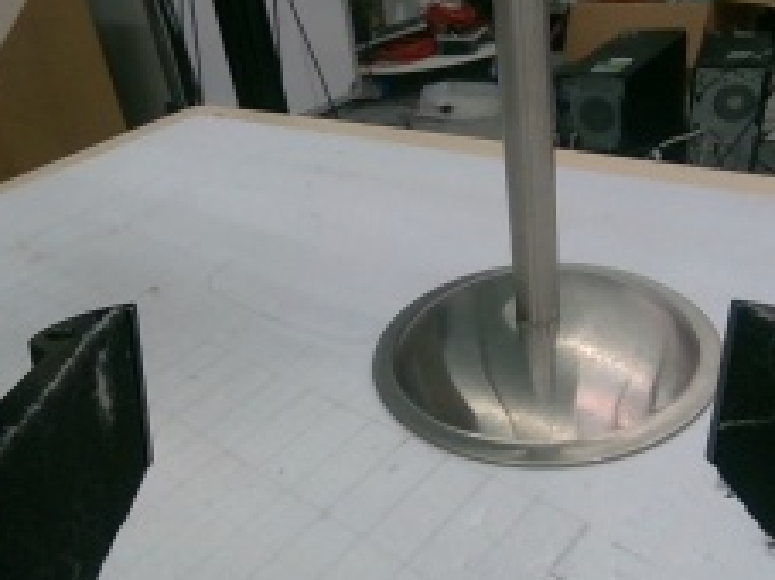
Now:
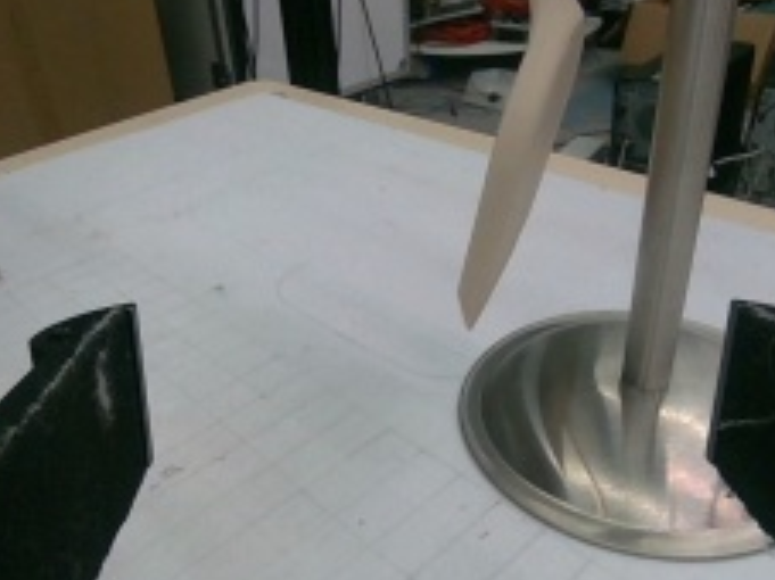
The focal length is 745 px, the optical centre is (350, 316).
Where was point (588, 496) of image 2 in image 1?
[488, 422]
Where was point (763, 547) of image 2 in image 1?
[644, 445]
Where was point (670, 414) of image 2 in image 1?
[563, 342]
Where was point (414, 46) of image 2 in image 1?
[364, 67]
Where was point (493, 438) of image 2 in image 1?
[403, 385]
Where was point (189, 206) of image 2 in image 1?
[126, 222]
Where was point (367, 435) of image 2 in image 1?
[288, 397]
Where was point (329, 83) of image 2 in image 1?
[277, 108]
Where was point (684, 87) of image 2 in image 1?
[512, 32]
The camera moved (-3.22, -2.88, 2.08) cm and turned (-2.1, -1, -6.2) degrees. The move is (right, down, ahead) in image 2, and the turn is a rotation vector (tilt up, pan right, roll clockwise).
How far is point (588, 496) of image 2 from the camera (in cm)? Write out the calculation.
Match in image 1: (488, 422)
Lens distortion: small
Without the rotation = (488, 422) rotated by (2.1, 1, 6.2) degrees = (490, 410)
Shift in x = 490 − 588 = -98 px
Pixels from centre = 490 − 350 = 140 px
Depth = (focal length × move right − pixels from centre × move ahead) / shift = (745 × (-3.22) − 140 × 2.08) / (-98) = (-2398.9 − 291.2) / (-98) = -2690.1 / (-98) = 27.4 cm
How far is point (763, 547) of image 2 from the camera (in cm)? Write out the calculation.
Match in image 1: (644, 445)
Lens distortion: small
Without the rotation = (644, 445) rotated by (2.1, 1, 6.2) degrees = (643, 450)
Shift in x = 643 − 763 = -120 px
Pixels from centre = 643 − 350 = 293 px
Depth = (focal length × move right − pixels from centre × move ahead) / shift = (745 × (-3.22) − 293 × 2.08) / (-120) = (-2398.9 − 609.44) / (-120) = -3008.34 / (-120) = 25.1 cm
